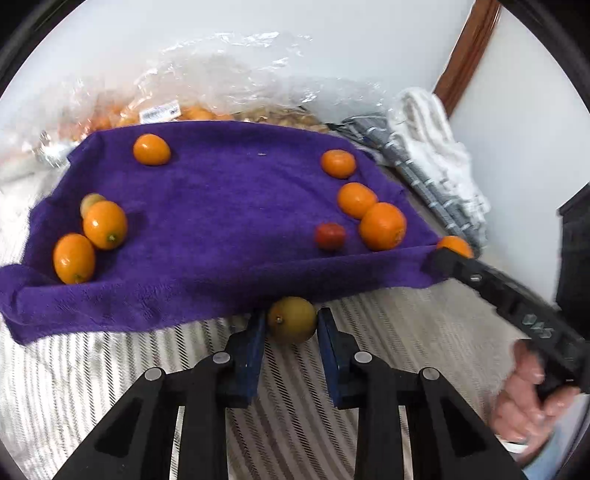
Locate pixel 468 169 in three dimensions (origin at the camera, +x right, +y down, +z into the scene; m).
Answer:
(0.296, -0.125, 0.291)

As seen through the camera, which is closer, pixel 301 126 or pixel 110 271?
pixel 110 271

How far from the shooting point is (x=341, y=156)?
25.4 centimetres

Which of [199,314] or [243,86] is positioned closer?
[199,314]

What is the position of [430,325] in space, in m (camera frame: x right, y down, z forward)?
(0.118, 0.071, 0.161)

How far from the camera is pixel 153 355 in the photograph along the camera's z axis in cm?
9.2

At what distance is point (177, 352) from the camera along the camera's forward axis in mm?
99

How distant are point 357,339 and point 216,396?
105 millimetres

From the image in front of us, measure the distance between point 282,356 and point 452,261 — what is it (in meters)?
0.132

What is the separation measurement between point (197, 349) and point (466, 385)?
21.9 centimetres

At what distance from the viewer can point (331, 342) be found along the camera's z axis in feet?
0.285

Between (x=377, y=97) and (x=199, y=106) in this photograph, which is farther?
(x=377, y=97)

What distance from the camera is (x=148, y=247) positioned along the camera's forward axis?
131 millimetres

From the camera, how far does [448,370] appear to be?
0.134 metres

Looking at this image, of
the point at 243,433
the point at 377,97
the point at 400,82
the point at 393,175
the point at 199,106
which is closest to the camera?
the point at 243,433

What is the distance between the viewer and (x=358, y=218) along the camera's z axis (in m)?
0.206

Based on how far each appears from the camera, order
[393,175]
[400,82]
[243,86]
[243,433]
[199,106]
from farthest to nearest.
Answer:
1. [400,82]
2. [393,175]
3. [243,86]
4. [199,106]
5. [243,433]

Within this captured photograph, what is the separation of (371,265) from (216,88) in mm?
309

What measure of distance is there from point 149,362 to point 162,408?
0.174 feet

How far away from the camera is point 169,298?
3.54 inches

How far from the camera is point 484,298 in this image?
0.353ft

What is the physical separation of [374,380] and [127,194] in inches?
8.37

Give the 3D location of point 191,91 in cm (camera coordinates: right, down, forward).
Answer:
(-14.4, -21.3, 24.7)
